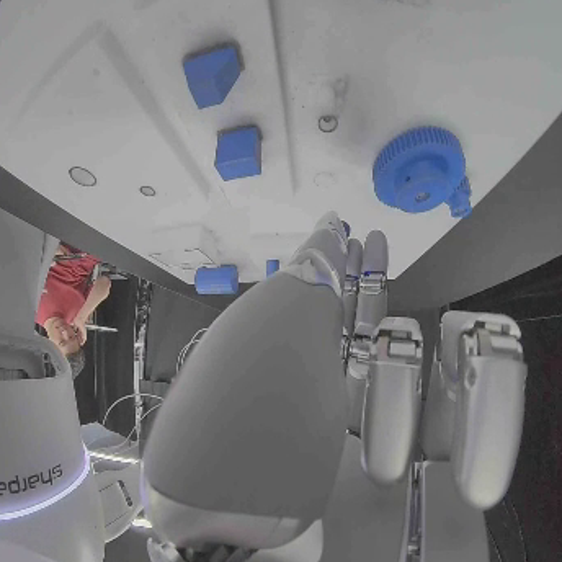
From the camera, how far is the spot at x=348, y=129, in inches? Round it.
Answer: 4 inches
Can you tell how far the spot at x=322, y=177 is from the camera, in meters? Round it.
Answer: 0.15 meters
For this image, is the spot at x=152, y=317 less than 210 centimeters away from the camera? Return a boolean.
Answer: True
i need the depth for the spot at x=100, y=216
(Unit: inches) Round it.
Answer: 7 inches
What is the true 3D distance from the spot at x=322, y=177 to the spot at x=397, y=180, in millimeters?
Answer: 50 millimeters
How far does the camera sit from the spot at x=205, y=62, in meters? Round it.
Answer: 0.07 meters
